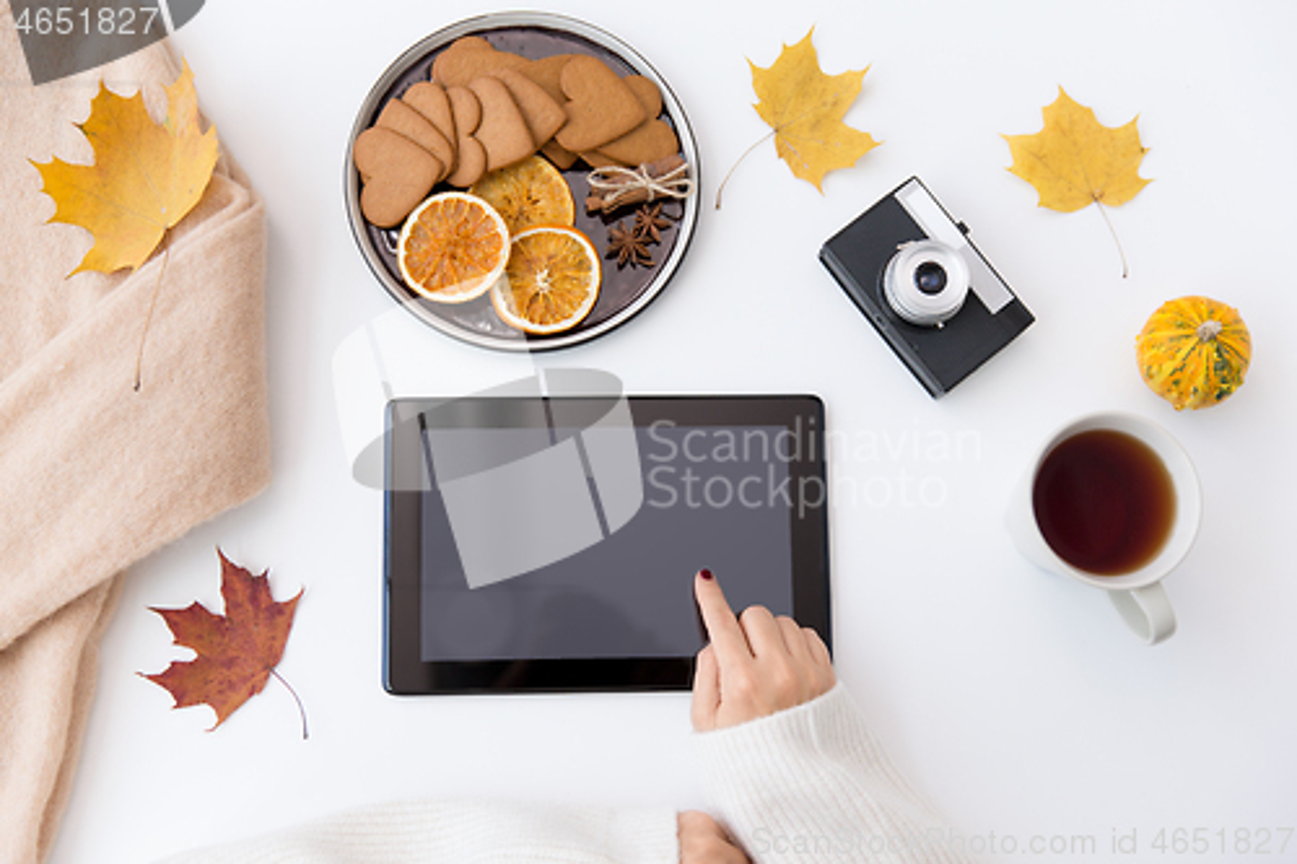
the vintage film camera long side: 4 in
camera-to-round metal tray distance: 21 in
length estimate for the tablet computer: 10 in
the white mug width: 4 in
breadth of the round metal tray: 8 in
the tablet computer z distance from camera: 21 in
